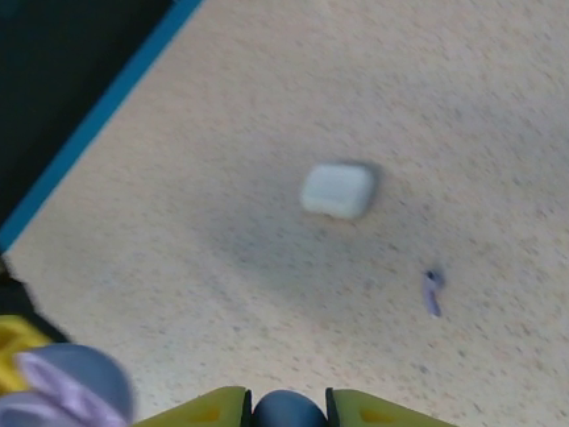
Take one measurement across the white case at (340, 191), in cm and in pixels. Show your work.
True size ≈ 4.8 cm
Opposite edges: (340, 161), (340, 218)
Apparent size = 218 - 161 = 57 px
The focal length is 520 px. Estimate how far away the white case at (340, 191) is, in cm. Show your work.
Distance from the camera = focal length × true size / apparent size = 520 × 4.8 / 57 = 43.8 cm
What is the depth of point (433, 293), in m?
0.348
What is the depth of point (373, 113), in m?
0.449
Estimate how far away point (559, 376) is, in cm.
29.0
